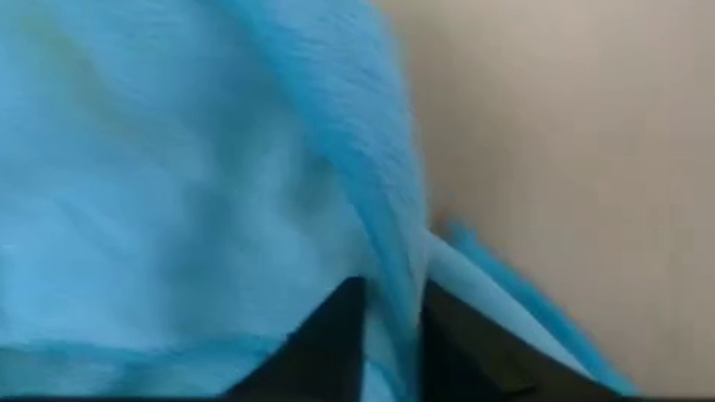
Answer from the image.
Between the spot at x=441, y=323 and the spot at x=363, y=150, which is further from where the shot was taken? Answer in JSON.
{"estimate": "spot at x=363, y=150"}

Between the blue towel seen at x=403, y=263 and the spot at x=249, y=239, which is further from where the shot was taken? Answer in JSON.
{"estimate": "spot at x=249, y=239"}

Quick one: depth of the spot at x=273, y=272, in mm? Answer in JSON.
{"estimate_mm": 122}

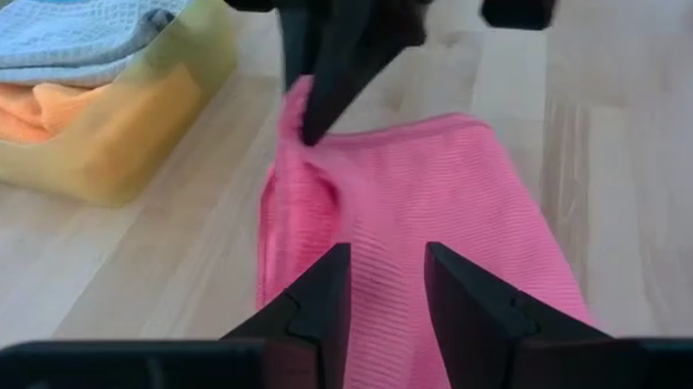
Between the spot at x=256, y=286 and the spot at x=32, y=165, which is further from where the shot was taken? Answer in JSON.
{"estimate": "spot at x=32, y=165"}

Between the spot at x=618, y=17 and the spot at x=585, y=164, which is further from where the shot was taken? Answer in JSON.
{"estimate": "spot at x=618, y=17"}

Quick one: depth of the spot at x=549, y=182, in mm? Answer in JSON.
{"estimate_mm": 219}

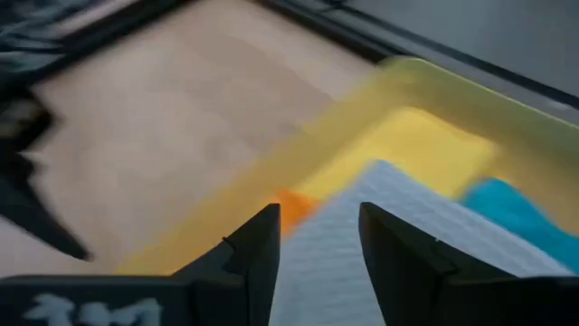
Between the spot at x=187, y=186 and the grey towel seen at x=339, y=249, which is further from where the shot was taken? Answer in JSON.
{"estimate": "spot at x=187, y=186"}

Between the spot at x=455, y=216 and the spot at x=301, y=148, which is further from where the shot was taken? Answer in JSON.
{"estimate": "spot at x=301, y=148"}

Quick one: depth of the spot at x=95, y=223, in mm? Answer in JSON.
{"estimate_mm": 259}

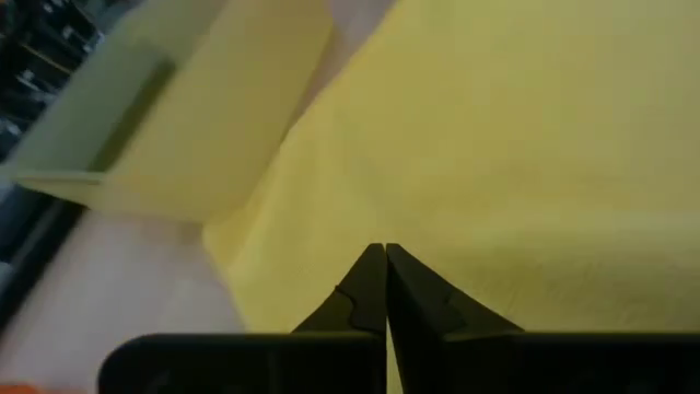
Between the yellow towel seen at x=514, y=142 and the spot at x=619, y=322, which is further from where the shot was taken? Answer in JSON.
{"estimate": "yellow towel seen at x=514, y=142"}

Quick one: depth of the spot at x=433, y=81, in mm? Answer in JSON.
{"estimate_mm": 174}

